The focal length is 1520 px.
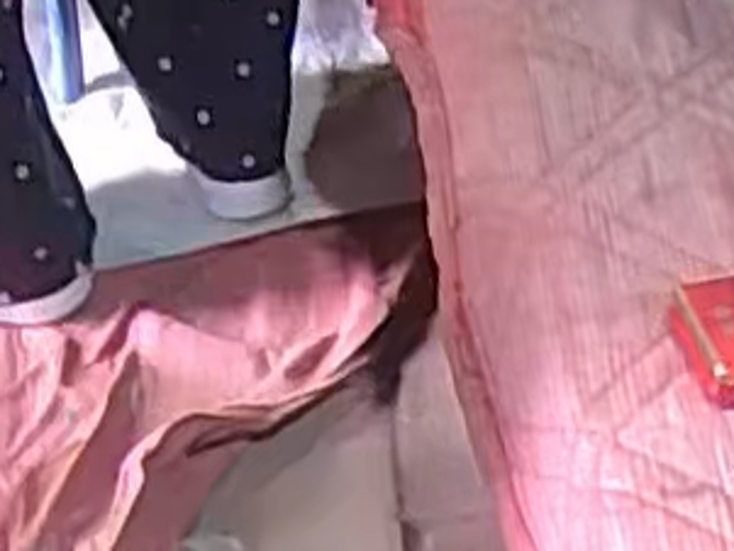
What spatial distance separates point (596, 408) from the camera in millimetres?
553

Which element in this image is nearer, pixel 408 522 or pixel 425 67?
pixel 425 67

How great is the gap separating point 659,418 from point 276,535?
24.46 inches

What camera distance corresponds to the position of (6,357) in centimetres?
125.7

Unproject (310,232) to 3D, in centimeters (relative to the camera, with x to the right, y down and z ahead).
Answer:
(-4.8, -3.7, 133.9)

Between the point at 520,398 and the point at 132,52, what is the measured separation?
0.81 metres

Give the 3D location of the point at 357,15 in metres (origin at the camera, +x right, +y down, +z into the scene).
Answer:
(-0.010, -0.270, 1.589)

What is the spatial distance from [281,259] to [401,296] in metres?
0.12

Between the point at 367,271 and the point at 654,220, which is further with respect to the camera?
the point at 367,271

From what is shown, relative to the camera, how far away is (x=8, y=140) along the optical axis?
1.17 metres

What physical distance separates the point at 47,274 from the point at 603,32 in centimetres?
63.5

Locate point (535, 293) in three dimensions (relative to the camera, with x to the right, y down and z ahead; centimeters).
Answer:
(6.7, 0.7, 60.4)

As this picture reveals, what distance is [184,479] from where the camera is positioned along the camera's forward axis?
1141 millimetres

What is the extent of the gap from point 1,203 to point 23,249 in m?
0.05

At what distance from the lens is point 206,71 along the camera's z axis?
131.0 cm

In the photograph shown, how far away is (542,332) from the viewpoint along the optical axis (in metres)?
0.59

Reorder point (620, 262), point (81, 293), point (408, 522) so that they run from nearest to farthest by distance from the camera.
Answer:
point (620, 262) → point (408, 522) → point (81, 293)

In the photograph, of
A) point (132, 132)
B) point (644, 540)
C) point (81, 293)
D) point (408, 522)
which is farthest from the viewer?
point (132, 132)

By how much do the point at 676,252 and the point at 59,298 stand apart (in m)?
0.75

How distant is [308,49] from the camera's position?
1.57 meters

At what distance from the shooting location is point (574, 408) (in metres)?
0.56

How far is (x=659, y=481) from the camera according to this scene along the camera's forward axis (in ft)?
1.69

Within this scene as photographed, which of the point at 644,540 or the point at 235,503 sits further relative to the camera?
the point at 235,503
